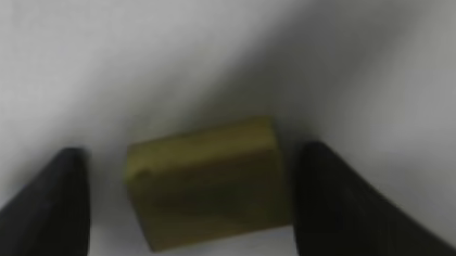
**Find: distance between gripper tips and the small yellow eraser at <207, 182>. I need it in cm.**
1.5 centimetres

